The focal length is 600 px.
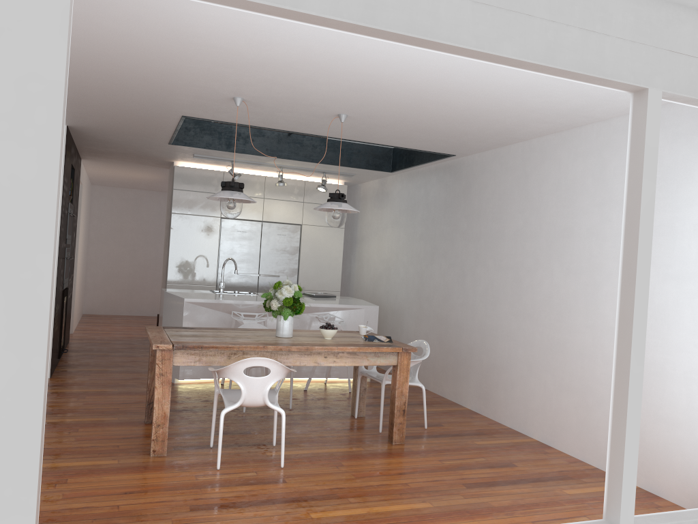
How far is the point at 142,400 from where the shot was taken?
5.33m

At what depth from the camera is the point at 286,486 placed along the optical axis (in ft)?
11.7

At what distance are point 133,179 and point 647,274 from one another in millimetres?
9175

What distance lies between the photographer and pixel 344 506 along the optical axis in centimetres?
332

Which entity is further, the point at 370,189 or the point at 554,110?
the point at 370,189

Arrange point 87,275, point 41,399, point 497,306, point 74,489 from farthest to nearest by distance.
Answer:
point 87,275 > point 497,306 > point 74,489 > point 41,399

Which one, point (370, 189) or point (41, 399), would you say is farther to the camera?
point (370, 189)

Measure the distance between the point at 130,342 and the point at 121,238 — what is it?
13.1 feet

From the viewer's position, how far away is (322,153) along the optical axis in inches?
286

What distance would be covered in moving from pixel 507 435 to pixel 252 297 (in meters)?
3.01

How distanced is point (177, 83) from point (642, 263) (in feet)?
10.4

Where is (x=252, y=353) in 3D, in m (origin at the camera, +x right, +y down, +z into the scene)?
(-0.66, 0.62, 4.15)

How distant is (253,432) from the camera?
459 cm

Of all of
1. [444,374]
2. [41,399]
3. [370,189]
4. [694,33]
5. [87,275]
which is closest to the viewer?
[41,399]

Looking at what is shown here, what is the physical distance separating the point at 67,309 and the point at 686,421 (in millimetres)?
6867

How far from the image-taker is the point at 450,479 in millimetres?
3851

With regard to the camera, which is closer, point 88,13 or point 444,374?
point 88,13

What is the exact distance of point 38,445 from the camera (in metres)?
1.97

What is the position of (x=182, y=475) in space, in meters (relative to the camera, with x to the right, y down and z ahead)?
(-1.00, 1.28, 3.63)

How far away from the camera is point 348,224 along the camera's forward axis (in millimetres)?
9263

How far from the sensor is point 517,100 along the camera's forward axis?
13.4 ft

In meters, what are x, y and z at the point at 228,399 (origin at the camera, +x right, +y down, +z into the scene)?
(-0.80, 0.90, 3.97)

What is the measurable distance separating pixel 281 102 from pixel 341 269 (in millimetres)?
4360
